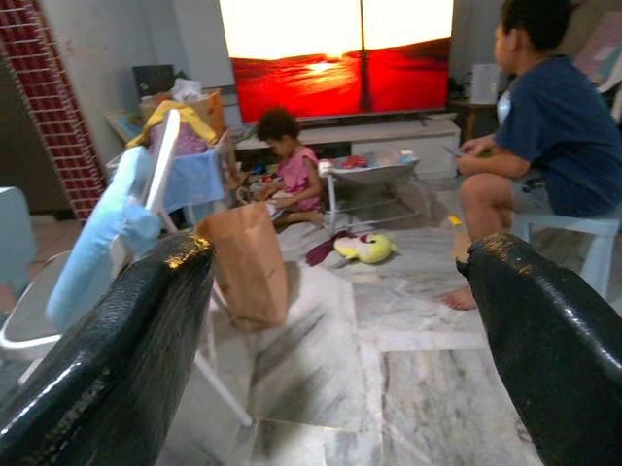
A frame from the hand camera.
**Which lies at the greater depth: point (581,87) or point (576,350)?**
point (581,87)

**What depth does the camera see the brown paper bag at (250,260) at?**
118.2 centimeters

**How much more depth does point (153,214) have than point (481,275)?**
57.2 centimeters

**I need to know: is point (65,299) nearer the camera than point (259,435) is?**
yes

